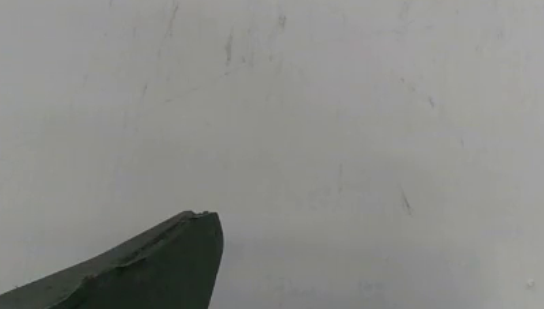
Point [146, 259] vs point [507, 117], which is nearer the lens? Answer: Point [146, 259]
How far from the camera would you say point [484, 199] is? No need to be exact. Answer: ~214 mm
Is point [253, 100] out past 600 mm from the camera? Return a boolean. Answer: False
